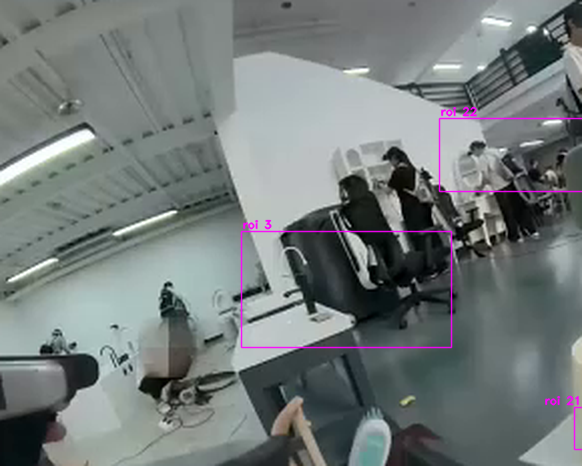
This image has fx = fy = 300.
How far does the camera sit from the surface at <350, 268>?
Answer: Its depth is about 2.58 m.
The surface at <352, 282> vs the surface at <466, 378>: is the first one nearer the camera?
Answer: No
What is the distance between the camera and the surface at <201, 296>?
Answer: Approximately 5.81 m.
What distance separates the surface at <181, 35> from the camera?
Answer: Looks like 2.23 m.
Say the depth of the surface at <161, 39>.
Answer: About 2.19 m.
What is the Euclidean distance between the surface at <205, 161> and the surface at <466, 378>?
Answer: Estimated: 4.70 m.
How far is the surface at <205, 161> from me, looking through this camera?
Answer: Roughly 4.88 m.
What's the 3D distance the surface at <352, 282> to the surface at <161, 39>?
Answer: Best guess: 2.50 m.
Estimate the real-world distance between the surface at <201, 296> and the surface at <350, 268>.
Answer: Just about 4.04 m.
